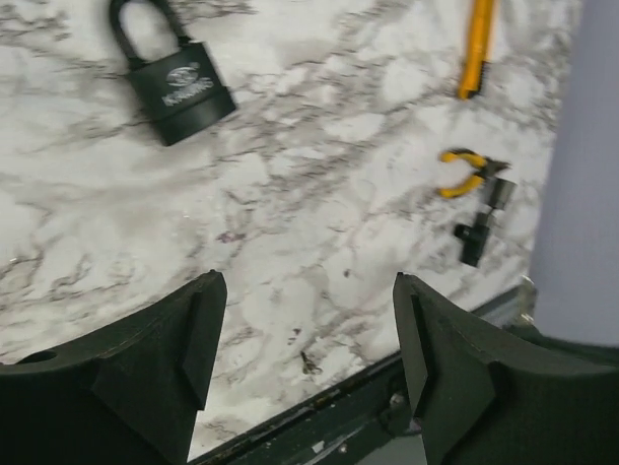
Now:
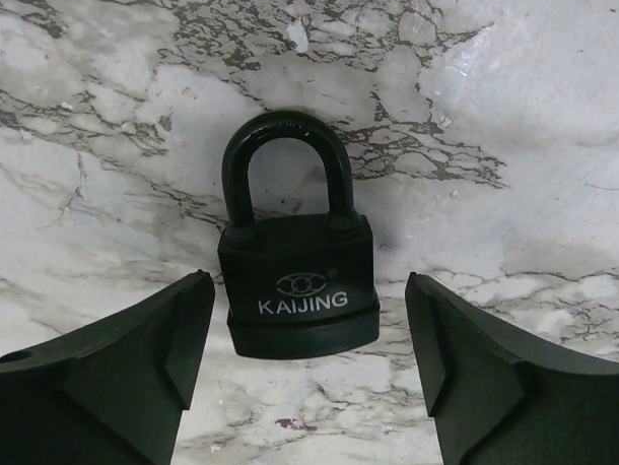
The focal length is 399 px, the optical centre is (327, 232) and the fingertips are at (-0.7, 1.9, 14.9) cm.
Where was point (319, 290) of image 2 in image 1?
[195, 78]
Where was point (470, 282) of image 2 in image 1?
[271, 79]
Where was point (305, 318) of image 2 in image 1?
[193, 100]
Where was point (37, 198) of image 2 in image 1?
out of view
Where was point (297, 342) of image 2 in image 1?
[197, 118]
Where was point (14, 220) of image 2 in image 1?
out of view
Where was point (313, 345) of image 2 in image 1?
[206, 117]
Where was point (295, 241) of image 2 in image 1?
[167, 56]
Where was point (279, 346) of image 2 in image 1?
[185, 127]
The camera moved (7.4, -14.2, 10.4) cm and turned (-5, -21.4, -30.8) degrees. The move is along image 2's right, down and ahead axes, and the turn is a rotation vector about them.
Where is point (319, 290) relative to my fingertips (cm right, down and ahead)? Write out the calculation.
In image 1: (195, 78)
Lens distortion: small
With the camera's turn undone = (195, 78) rotated by (5, 21.4, 30.8) degrees = (448, 32)
Disparity in y = 32 - 290 = -258 px
Pixels from centre = 32 - 232 = -200 px
Depth = (focal length * move down - pixels from centre * move ahead) / disparity = (399 * (-14.2) - (-200) * 10.4) / (-258) = (-5665.8 - (-2080)) / (-258) = -3585.8 / (-258) = 13.9 cm
Right of the camera = (x - centre x) * depth / focal length = (319 - 327) * 13.9 / 399 = -0.3 cm
Down from the camera = (y - centre y) * depth / focal length = (290 - 232) * 13.9 / 399 = 2.0 cm
From the fingertips = (right, down, depth) - fingertips = (-0.3, 2.0, 13.9) - (-0.7, 1.9, 14.9) = (0.4, 0.1, -1.0) cm
Is that point where the fingertips would close? yes
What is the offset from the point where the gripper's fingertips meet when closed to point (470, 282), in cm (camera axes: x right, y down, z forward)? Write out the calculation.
In image 1: (271, 79)
Lens distortion: small
With the camera's turn undone = (271, 79) rotated by (5, 21.4, 30.8) degrees = (522, 62)
Disparity in y = 62 - 282 = -220 px
Pixels from centre = 62 - 232 = -170 px
Depth = (focal length * move down - pixels from centre * move ahead) / disparity = (399 * (-14.2) - (-170) * 10.4) / (-220) = (-5665.8 - (-1768)) / (-220) = -3897.8 / (-220) = 17.7 cm
Right of the camera = (x - centre x) * depth / focal length = (470 - 327) * 17.7 / 399 = 6.3 cm
Down from the camera = (y - centre y) * depth / focal length = (282 - 232) * 17.7 / 399 = 2.2 cm
From the fingertips = (right, down, depth) - fingertips = (6.3, 2.2, 17.7) - (-0.7, 1.9, 14.9) = (7.0, 0.3, 2.8) cm
Is that point where the fingertips would close? no
